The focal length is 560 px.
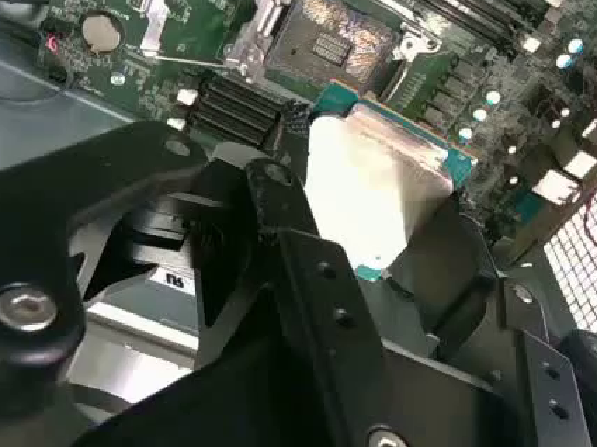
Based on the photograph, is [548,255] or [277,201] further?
[548,255]

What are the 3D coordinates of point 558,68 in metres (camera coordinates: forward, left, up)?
(0.296, -0.143, 0.086)

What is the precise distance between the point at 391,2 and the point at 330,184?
0.579 feet

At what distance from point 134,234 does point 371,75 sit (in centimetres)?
22.7

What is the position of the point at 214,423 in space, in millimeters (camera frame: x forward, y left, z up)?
(65, 10, -23)

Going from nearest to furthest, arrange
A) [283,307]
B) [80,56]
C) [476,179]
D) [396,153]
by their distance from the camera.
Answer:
[283,307] → [396,153] → [80,56] → [476,179]

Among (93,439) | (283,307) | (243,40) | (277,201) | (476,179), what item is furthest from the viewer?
(476,179)

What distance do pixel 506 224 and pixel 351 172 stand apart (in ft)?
0.80

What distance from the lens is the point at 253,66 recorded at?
0.31 meters

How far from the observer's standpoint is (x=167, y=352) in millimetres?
232

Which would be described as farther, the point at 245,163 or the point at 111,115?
the point at 111,115

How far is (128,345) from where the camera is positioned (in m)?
0.23

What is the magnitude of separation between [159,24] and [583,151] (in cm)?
23.1

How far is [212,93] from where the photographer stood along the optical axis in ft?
1.04

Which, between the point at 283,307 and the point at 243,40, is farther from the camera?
the point at 243,40

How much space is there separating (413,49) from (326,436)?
0.27 m

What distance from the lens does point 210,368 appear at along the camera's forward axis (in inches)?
2.87

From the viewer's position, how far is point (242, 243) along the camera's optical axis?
10.4cm

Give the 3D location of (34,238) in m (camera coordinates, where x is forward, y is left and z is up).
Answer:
(0.072, 0.033, -0.002)

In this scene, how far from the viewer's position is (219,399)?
0.07 meters

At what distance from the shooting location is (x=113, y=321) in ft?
0.74

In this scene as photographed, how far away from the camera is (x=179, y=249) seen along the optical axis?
110mm

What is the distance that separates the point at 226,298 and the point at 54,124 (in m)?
0.24
